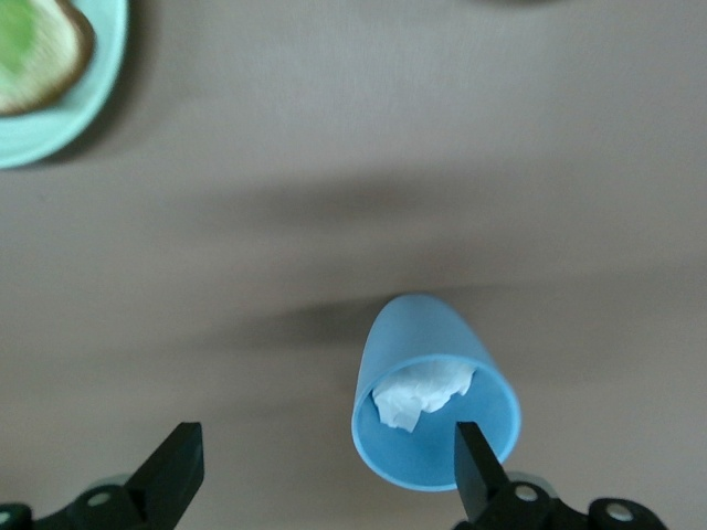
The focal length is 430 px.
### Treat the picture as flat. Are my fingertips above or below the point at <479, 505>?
In the picture, the fingertips are above the point at <479, 505>.

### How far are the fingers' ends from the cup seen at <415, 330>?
8.4 centimetres, roughly.

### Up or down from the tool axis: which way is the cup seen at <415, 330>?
Shift up.

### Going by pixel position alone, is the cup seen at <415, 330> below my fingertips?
No.

